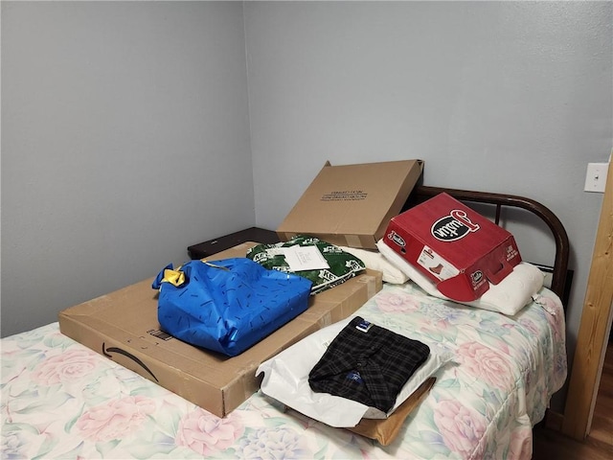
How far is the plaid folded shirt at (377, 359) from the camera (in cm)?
96.3
